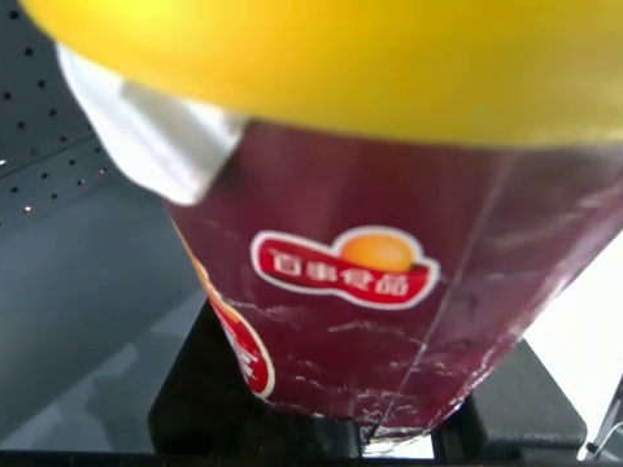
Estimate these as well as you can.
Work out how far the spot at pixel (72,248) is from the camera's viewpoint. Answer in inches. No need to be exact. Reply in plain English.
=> The camera is separated from the spot at pixel (72,248) by 15 inches.
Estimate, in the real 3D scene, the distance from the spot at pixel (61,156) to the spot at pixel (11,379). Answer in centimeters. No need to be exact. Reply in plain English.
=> The distance separating the spot at pixel (61,156) and the spot at pixel (11,379) is roughly 18 centimeters.
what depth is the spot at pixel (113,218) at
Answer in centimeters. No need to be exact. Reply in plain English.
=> The spot at pixel (113,218) lies at roughly 40 centimeters from the camera.
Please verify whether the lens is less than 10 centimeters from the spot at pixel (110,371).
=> Nope
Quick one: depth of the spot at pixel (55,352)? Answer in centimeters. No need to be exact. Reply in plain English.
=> Along the camera's viewing axis, the spot at pixel (55,352) is 31 centimeters out.
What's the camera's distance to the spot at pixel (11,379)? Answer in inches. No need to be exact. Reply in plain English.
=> The distance between the lens and the spot at pixel (11,379) is 12 inches.
